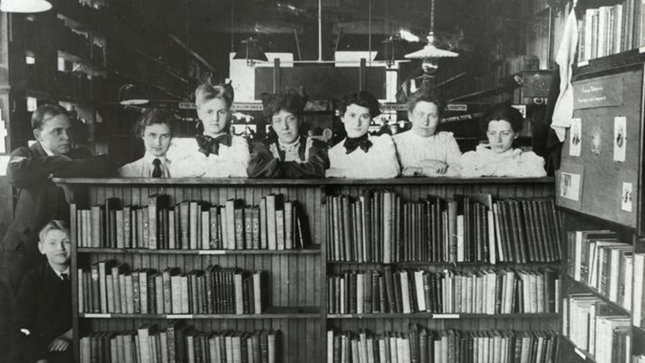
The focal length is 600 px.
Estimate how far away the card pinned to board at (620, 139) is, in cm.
289.1
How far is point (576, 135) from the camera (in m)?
3.465
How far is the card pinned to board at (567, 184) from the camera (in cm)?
350.6
